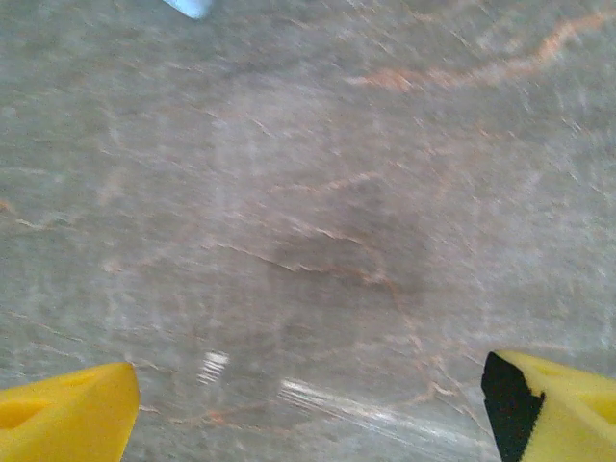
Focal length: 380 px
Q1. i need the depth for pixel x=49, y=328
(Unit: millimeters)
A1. about 227 mm

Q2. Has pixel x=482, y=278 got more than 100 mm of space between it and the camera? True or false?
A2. true

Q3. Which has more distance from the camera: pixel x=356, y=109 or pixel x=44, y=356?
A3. pixel x=44, y=356

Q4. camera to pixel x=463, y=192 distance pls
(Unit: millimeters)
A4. about 190 mm

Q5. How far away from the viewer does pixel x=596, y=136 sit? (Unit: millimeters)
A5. about 180 mm

